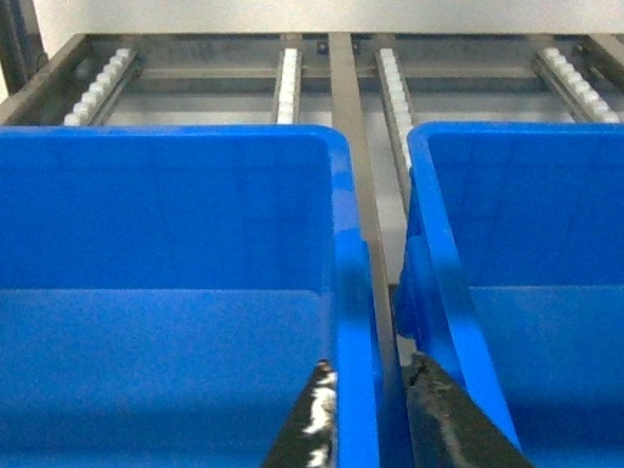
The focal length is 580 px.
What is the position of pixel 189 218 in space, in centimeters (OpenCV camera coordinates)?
(-9.5, -1.1, 45.7)

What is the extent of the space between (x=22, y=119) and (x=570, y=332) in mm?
717

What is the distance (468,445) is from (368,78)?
0.951 m

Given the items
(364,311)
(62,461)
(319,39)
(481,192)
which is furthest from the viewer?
(319,39)

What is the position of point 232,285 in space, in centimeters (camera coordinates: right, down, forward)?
(-6.8, 4.5, 50.0)

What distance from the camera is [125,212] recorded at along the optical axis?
45.6cm

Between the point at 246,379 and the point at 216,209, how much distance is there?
0.433ft

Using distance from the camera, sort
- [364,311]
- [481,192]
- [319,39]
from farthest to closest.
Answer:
[319,39] → [481,192] → [364,311]

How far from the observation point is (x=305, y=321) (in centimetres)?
47.5

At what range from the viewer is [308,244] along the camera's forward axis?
0.467m

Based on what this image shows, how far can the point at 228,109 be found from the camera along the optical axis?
1003mm

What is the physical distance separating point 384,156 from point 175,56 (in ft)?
1.428

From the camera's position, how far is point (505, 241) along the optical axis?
473mm

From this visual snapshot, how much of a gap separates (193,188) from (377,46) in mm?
653

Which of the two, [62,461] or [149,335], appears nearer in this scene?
[62,461]

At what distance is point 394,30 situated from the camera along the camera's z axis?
100.3 cm

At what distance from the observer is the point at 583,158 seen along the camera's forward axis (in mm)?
425

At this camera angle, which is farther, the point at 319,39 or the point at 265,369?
the point at 319,39

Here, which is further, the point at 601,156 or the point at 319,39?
the point at 319,39

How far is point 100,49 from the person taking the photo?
3.241ft

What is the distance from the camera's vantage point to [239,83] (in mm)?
999

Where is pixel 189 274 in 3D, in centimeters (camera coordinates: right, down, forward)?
(-10.3, 3.5, 49.3)

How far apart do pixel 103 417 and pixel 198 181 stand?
183mm
